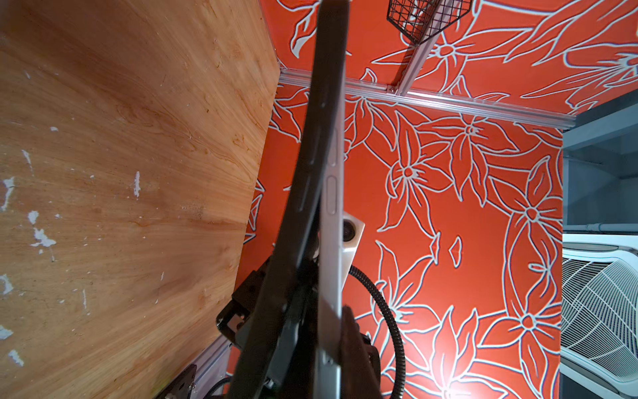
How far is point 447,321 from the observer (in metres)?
0.651

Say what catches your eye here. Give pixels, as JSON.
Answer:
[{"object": "phone case", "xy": [311, 145]}]

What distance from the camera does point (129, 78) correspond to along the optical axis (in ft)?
0.761

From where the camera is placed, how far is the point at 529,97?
0.660 m

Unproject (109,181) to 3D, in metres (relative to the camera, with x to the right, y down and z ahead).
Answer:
(-0.221, -0.010, 0.230)

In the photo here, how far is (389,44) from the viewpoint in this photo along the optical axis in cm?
57.8

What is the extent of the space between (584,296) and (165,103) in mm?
2461

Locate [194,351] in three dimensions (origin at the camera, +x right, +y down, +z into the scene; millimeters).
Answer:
(-260, 299, 449)

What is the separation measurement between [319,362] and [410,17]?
626 mm

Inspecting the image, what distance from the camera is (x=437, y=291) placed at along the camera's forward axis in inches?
26.09

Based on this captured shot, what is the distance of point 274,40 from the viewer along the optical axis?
0.634 m

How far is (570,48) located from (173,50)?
770mm

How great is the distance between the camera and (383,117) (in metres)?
0.745

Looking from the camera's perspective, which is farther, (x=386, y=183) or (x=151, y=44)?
(x=386, y=183)

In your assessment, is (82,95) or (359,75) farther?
(359,75)

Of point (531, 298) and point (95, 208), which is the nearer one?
point (95, 208)

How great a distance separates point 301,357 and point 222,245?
0.490m

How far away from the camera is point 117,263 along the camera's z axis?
0.829 feet
